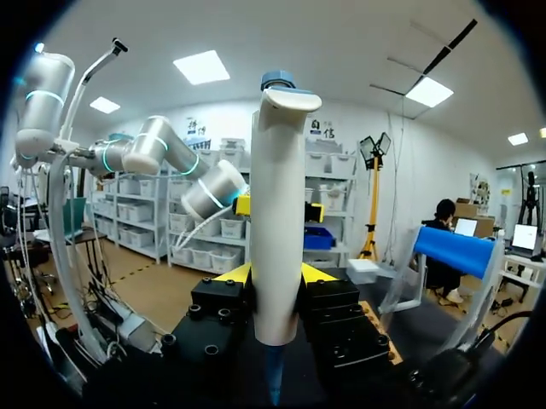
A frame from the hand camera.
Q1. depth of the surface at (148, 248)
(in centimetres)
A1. Approximately 225.5 centimetres.

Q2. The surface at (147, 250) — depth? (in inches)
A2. It's about 85.0 inches away.

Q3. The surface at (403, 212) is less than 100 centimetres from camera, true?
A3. no

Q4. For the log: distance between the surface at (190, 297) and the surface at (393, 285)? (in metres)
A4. Estimated: 1.808 metres.

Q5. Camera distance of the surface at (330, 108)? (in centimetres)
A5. I'd estimate 244.9 centimetres.

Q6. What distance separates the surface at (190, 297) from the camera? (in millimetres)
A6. The depth is 1488 millimetres.

